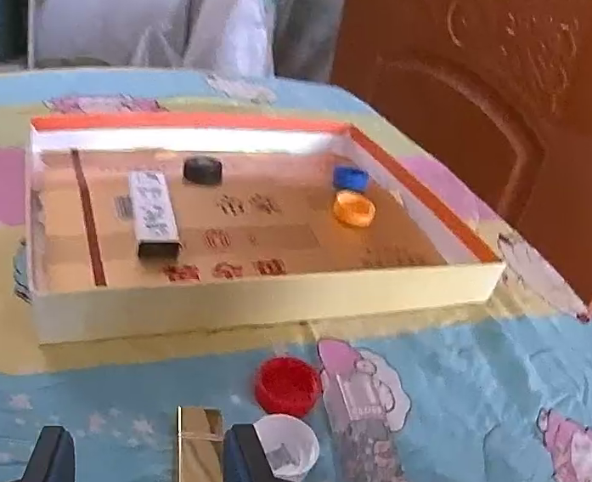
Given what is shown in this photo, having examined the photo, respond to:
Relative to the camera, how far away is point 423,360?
0.934ft

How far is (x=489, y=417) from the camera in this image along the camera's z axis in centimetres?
26.0

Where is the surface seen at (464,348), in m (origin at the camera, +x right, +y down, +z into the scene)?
(0.105, 0.061, 0.304)

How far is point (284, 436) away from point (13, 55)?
1.748 metres

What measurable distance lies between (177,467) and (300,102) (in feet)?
1.803

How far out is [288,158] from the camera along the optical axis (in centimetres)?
46.5

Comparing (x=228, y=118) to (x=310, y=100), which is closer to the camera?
(x=228, y=118)

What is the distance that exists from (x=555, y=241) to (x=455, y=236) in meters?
0.421

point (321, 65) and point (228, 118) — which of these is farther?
point (321, 65)

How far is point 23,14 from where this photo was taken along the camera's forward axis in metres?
1.458

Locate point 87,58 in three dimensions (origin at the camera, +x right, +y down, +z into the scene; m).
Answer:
(-0.801, -0.767, 1.912)

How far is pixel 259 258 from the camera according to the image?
1.060 ft

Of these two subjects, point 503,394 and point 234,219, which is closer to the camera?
point 503,394

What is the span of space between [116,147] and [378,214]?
0.219 metres

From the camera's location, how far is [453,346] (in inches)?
11.94

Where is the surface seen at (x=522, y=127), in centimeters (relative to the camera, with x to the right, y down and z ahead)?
(36.3, -18.1, 75.3)

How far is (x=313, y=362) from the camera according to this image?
10.25 inches

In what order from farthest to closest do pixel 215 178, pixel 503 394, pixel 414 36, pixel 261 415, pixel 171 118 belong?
pixel 414 36 → pixel 171 118 → pixel 215 178 → pixel 503 394 → pixel 261 415

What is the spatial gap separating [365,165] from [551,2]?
0.478 m

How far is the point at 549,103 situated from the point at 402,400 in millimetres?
626

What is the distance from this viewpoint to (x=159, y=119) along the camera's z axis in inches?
16.45

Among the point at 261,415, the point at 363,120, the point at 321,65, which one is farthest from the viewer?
the point at 321,65

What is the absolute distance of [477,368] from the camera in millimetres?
291
